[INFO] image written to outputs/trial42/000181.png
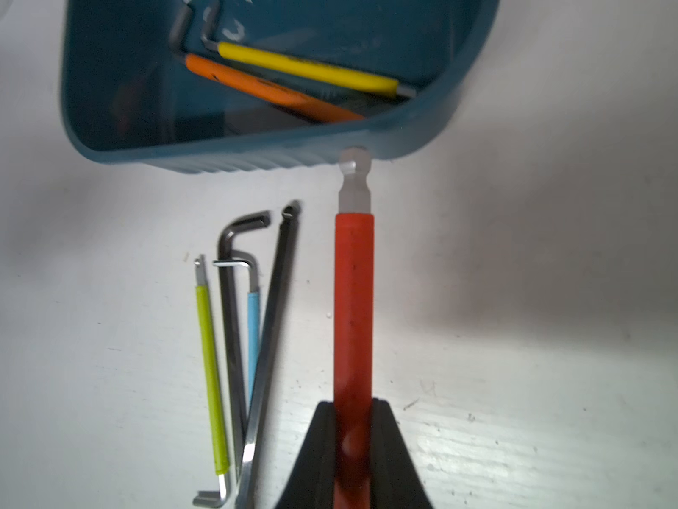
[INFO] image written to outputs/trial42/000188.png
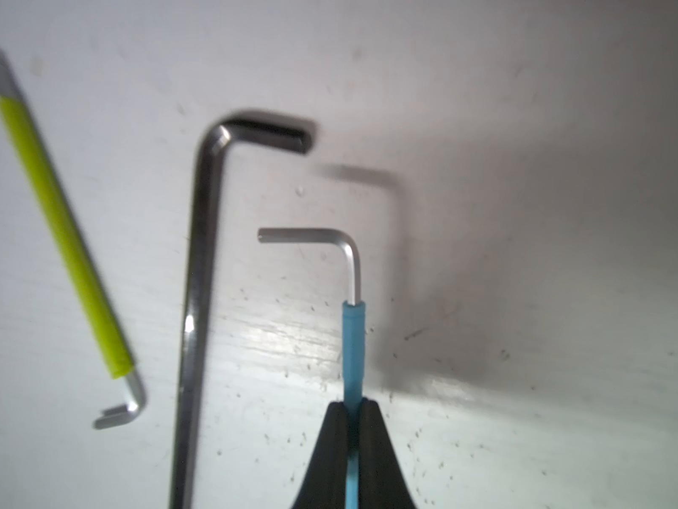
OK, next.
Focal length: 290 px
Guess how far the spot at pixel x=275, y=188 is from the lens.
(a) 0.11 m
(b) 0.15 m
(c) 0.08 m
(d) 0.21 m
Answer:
a
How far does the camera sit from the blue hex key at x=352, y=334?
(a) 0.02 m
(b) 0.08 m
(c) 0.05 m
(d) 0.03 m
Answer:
b
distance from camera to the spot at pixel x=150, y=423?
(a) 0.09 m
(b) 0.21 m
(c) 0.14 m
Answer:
c
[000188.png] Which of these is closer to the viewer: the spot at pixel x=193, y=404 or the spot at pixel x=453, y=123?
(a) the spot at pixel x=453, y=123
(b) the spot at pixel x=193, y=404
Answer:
a
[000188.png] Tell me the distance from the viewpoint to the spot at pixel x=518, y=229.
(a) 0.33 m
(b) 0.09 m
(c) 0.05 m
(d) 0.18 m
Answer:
b
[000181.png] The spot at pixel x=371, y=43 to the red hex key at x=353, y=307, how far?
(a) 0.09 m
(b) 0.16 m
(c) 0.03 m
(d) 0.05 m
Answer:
b
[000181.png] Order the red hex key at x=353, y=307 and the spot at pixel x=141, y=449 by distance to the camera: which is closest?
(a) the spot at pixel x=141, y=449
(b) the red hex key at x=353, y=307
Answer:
b
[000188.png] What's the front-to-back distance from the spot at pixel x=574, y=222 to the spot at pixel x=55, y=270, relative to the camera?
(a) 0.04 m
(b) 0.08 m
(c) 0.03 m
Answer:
a
